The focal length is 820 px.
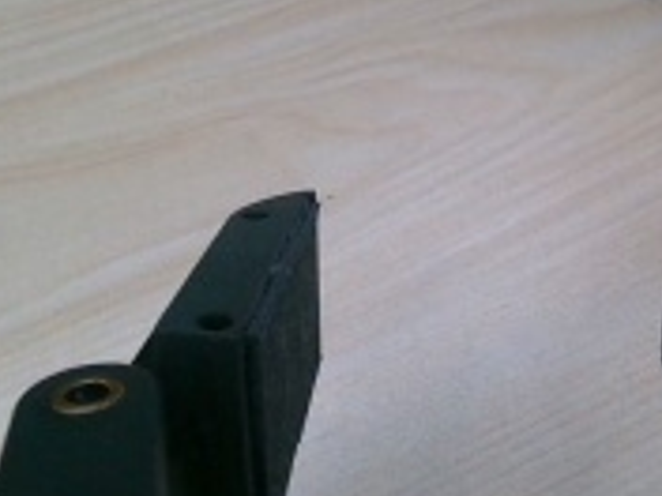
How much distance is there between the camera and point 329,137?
7.67 inches

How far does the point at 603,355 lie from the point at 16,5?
0.595 feet

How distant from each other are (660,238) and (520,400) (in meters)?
0.05

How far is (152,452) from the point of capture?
6.9 cm

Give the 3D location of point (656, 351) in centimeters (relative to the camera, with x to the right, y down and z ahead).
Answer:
(6.4, 2.0, 15.3)

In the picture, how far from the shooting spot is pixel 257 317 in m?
0.08

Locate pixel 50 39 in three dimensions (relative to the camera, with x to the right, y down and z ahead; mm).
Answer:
(-72, -54, 226)

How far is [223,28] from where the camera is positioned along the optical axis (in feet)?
0.72

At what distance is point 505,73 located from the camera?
0.657 feet

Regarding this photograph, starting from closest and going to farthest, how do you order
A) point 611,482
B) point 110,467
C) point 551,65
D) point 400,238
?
1. point 110,467
2. point 611,482
3. point 400,238
4. point 551,65

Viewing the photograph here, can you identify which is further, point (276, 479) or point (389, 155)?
point (389, 155)

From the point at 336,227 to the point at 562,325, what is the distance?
53 mm

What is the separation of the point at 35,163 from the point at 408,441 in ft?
0.36

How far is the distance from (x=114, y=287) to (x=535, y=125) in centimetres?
10.1

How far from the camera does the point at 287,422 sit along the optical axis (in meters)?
0.09

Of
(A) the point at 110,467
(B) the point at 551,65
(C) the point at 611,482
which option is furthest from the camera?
(B) the point at 551,65

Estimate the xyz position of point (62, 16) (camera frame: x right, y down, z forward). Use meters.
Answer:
(-0.070, -0.062, 0.230)

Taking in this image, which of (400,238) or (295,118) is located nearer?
(400,238)

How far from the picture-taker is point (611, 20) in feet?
0.68

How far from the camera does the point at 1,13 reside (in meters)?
0.23

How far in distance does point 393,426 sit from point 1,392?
0.08m

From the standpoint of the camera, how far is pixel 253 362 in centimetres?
7.9

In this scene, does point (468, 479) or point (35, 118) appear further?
point (35, 118)
